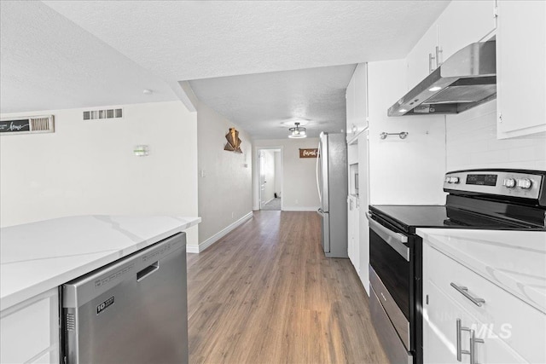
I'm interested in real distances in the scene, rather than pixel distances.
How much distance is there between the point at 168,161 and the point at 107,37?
217 cm

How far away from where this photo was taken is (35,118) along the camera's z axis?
173 inches

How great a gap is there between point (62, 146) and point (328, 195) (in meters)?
4.48

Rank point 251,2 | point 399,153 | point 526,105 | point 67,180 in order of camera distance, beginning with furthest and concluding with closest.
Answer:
point 67,180, point 399,153, point 251,2, point 526,105

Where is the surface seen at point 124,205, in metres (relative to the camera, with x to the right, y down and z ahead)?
(-2.43, 0.38, 4.09)

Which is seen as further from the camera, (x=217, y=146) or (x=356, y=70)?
(x=217, y=146)

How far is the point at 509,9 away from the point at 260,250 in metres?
3.58

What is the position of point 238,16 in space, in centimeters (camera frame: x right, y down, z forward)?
(-24, -114, 172)

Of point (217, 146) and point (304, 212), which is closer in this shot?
point (217, 146)

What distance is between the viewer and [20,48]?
2.41 m

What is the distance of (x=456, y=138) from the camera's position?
1943 millimetres

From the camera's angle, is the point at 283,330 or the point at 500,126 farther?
the point at 283,330

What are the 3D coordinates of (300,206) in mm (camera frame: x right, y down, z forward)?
(897, 800, 8102)

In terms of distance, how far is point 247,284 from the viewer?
2.66 meters

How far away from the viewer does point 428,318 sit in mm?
1135

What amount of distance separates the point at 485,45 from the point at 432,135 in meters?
1.02

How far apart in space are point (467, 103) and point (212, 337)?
8.05 feet

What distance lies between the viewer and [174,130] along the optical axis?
389 centimetres

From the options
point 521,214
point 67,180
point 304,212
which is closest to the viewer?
point 521,214

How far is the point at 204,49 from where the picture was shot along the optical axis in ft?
7.06

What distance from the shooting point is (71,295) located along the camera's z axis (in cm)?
71

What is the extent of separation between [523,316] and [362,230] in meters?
1.82

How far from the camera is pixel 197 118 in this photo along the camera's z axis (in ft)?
12.6
